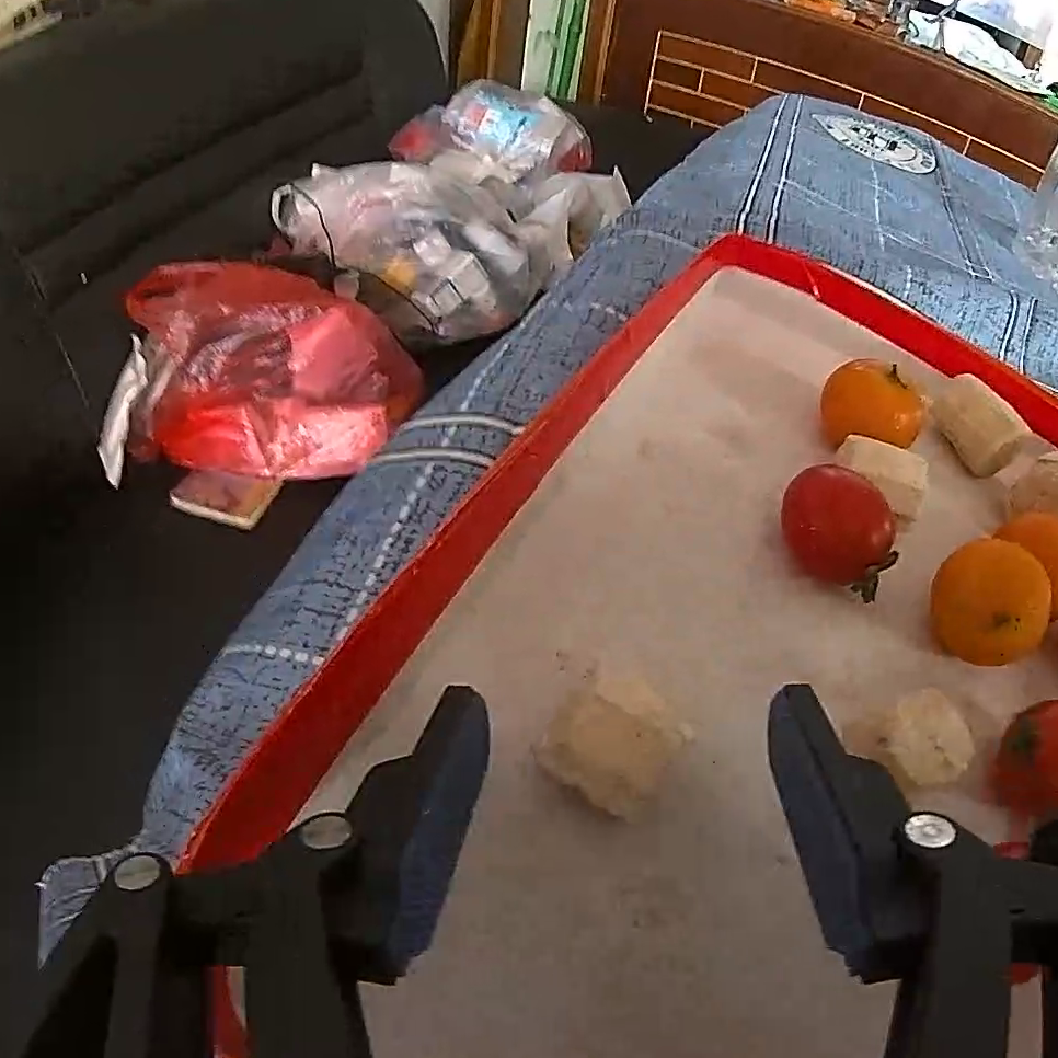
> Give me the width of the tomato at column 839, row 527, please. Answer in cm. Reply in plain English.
Maybe 3.4 centimeters.
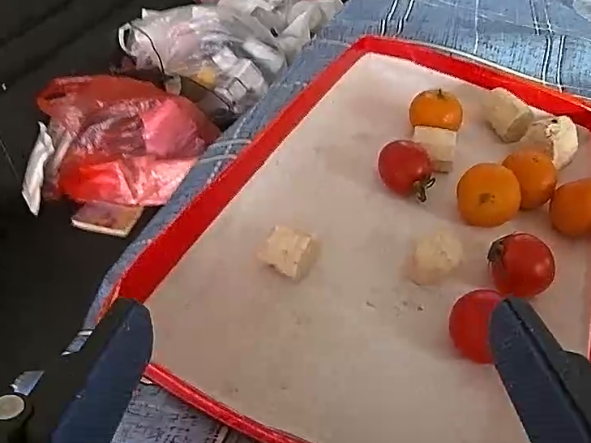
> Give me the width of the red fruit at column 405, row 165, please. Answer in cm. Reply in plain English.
Maybe 3.2 centimeters.
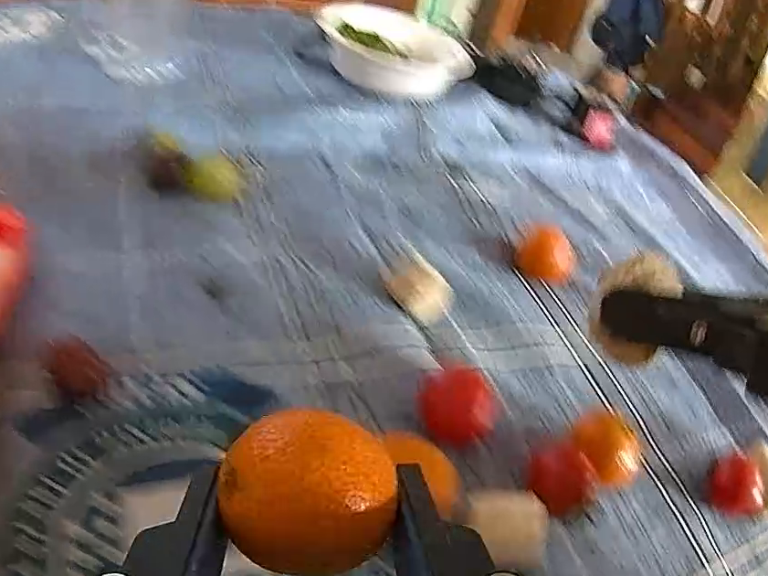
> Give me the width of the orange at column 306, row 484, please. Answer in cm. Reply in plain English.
Maybe 3.4 centimeters.
